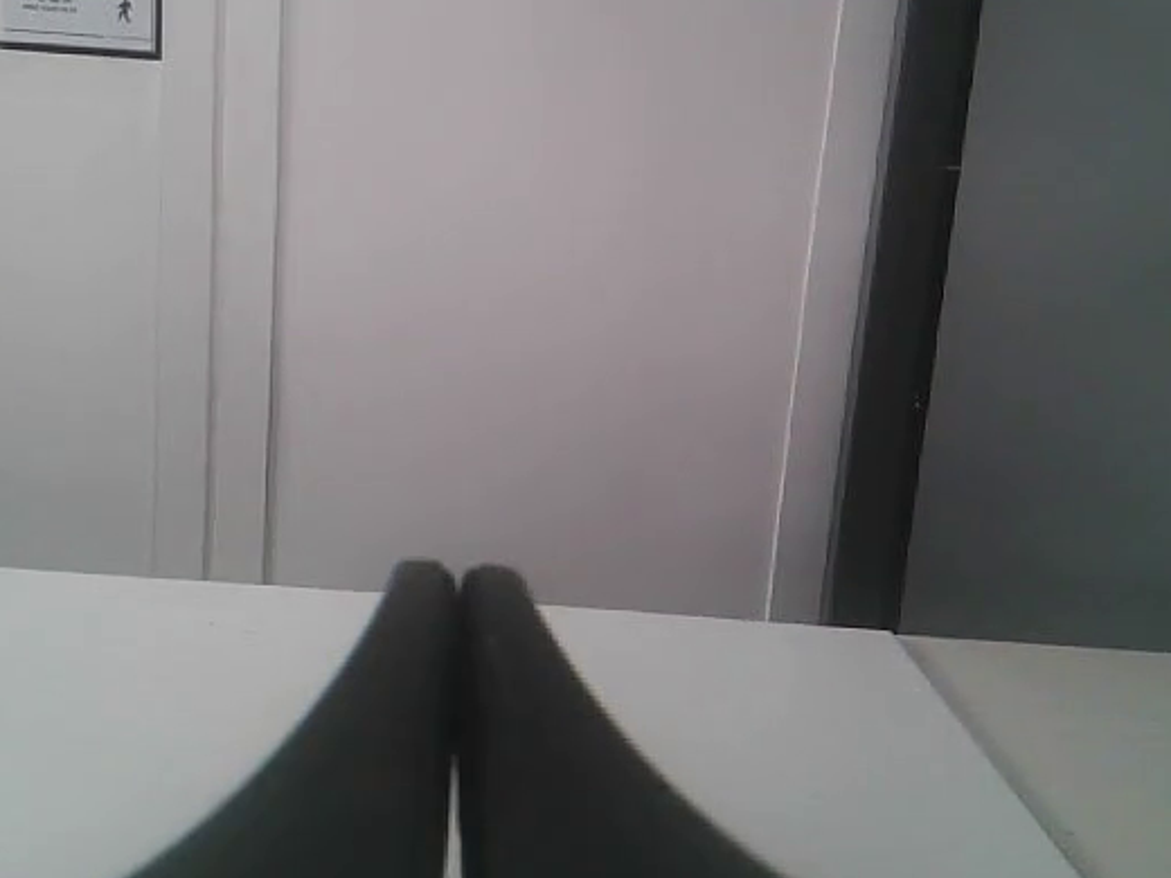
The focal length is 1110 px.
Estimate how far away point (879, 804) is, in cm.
52.3
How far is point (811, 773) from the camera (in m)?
0.546
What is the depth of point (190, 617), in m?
0.691
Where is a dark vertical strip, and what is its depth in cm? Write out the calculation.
Pixel: (901, 239)
Opposite edges: (875, 234), (948, 244)
Apparent size = √((948 − 875)² + (244 − 234)²) = 74 px
Actual size ≈ 5.6 cm
Distance = focal length × actual size / apparent size = 1110 × 5.6 / 74 = 84.0 cm
